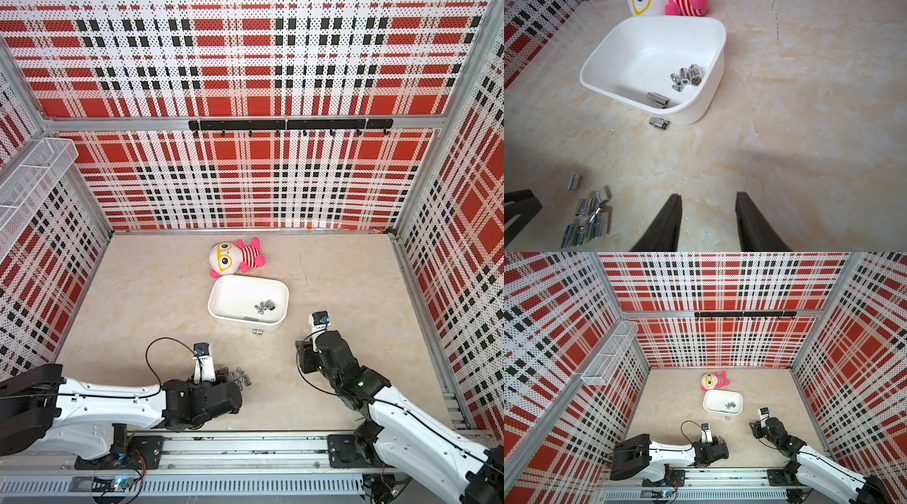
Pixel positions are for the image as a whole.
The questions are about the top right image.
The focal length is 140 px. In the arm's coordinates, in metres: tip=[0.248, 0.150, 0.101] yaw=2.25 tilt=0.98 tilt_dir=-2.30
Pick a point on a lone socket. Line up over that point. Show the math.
Lone socket: at (659, 123)
Going straight down, the gripper lands at: (724, 206)
Offset right in the image ≈ -0.096 m
Offset up in the image ≈ 0.110 m
Image right, in the arm's axes = (cos(yaw), sin(yaw)) = (cos(2.25), sin(2.25)) = (-0.628, 0.778)
Image up, in the arm's axes = (-sin(yaw), cos(yaw)) = (-0.778, -0.628)
Move = offset right · image right + offset up · image up = -0.096 · (-0.628, 0.778) + 0.110 · (-0.778, -0.628) = (-0.025, -0.144) m
Target = tip + move = (0.248, 0.150) + (-0.025, -0.144) = (0.223, 0.006) m
Length of the move = √((-0.025)² + (-0.144)²) = 0.146 m
Lined up to begin with (within 0.02 m)? 0.146 ≥ 0.02, so no
